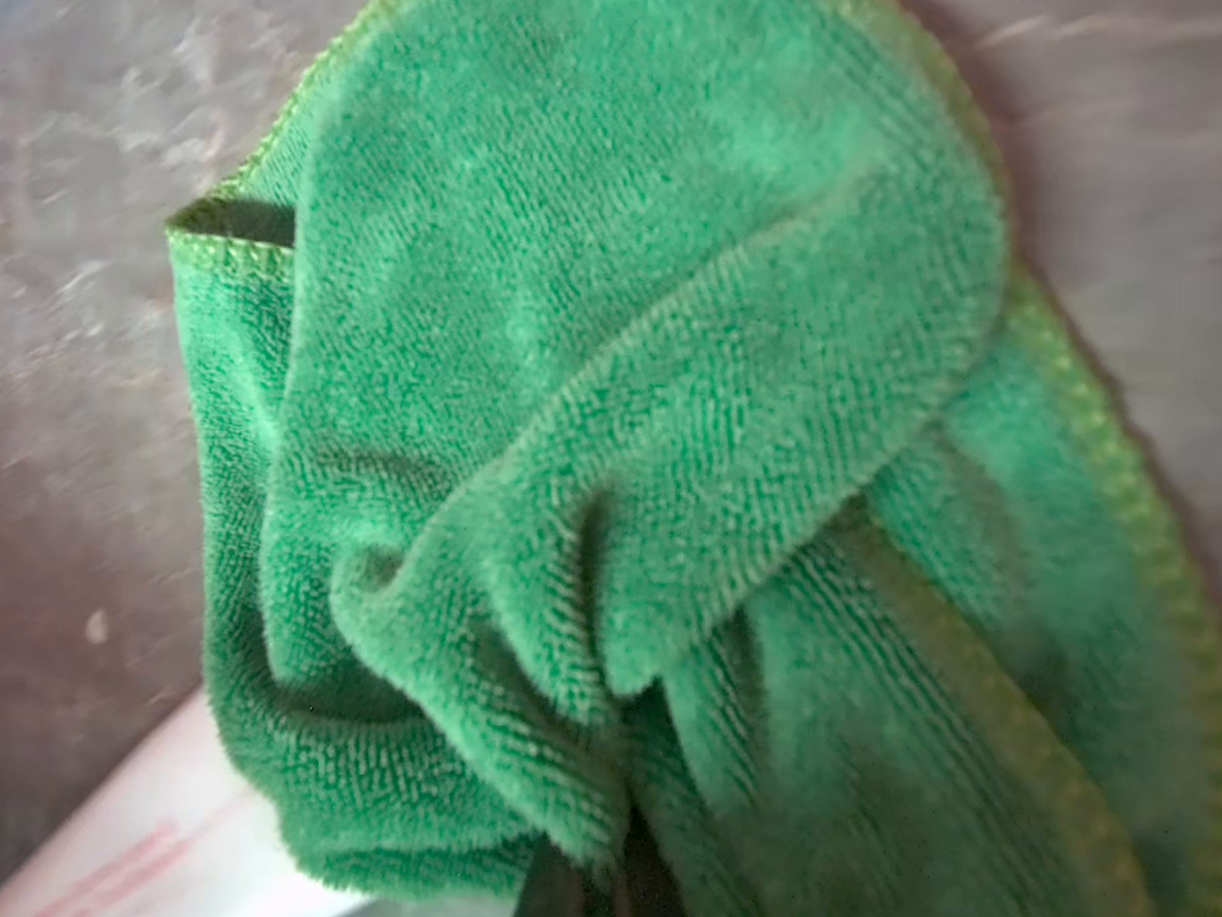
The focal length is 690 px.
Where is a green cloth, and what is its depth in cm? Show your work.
Position in the image: (590, 334)
Edge pixels: (205, 522), (1137, 447)
Apparent span = √((1137 - 205)² + (522 - 447)²) = 935 px
True span ≈ 14.3 cm
Distance = focal length × true span / apparent span = 690 × 14.3 / 935 = 10.6 cm
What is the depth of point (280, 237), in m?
0.12
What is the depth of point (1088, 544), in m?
0.08
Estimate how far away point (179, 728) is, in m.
0.13
